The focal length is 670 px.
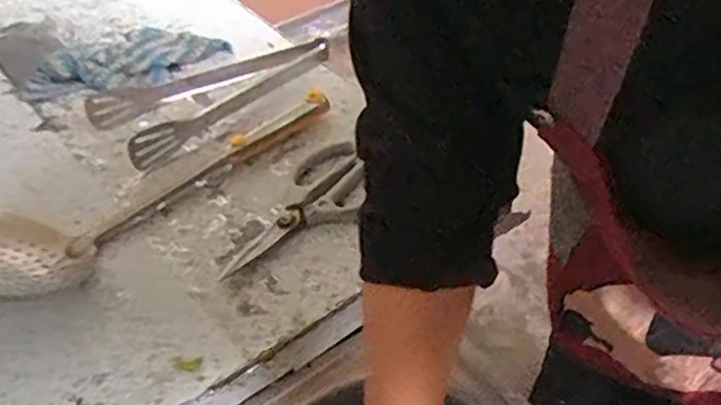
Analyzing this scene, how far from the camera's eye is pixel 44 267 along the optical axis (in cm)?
60.0

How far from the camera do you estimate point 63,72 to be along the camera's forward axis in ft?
2.64

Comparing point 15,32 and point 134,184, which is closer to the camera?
point 134,184

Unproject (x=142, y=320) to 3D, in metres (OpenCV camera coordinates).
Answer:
(-0.177, 0.099, 0.563)

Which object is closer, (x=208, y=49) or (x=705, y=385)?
(x=705, y=385)

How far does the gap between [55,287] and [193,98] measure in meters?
0.29

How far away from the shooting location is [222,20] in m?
0.91

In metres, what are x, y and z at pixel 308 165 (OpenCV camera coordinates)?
(-0.050, -0.035, 0.692)

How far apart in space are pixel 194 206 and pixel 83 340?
6.46 inches

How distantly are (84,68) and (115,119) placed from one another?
0.09 m

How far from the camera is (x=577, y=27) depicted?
10.47 inches

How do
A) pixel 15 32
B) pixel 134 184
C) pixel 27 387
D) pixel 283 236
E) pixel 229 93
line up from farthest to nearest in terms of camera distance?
pixel 15 32
pixel 229 93
pixel 134 184
pixel 283 236
pixel 27 387

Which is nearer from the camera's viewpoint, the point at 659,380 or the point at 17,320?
the point at 17,320

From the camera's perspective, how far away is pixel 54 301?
0.57 meters

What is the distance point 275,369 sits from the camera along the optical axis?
54.9 centimetres

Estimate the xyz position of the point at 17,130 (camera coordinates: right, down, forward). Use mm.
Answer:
(-359, -72, 762)

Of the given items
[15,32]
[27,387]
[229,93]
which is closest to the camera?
[27,387]

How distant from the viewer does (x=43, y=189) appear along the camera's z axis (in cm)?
68.6

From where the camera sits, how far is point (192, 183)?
674mm

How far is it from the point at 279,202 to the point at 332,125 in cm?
12.7

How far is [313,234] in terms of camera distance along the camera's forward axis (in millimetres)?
621

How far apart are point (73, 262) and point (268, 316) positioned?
0.589 feet

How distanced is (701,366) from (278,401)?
0.42 m
